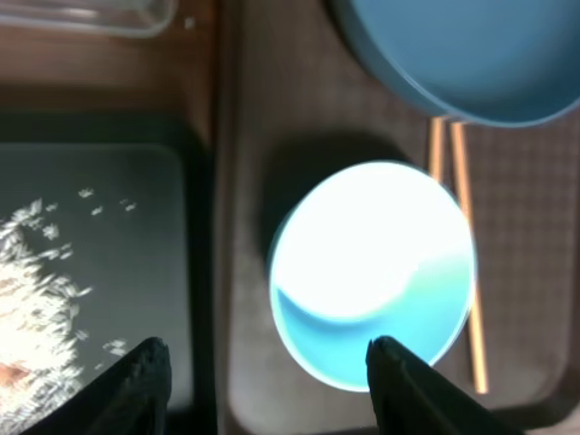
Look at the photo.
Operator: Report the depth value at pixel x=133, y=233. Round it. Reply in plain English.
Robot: The camera sees pixel x=133, y=233 at a depth of 0.21 meters.
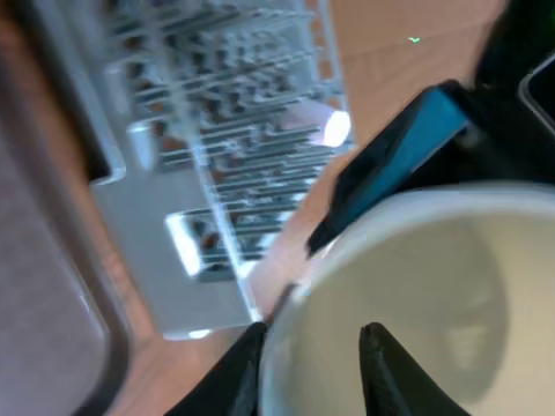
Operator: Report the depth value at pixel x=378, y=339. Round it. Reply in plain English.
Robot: The camera sees pixel x=378, y=339 at a depth of 0.08 meters.
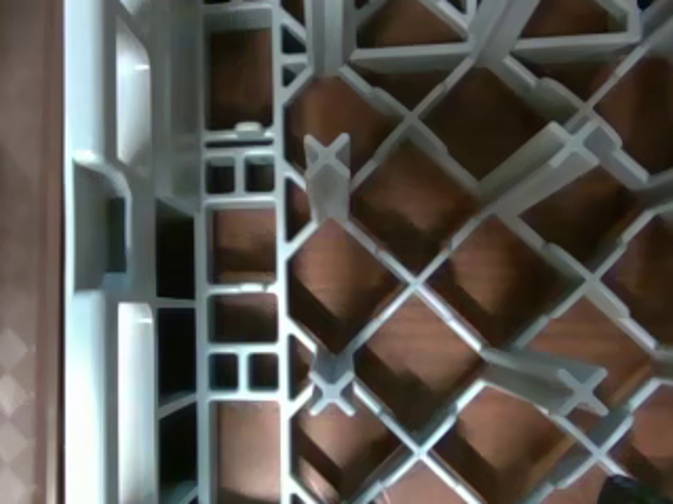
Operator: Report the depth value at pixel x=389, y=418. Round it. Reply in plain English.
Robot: The camera sees pixel x=389, y=418 at a depth of 0.22 meters.
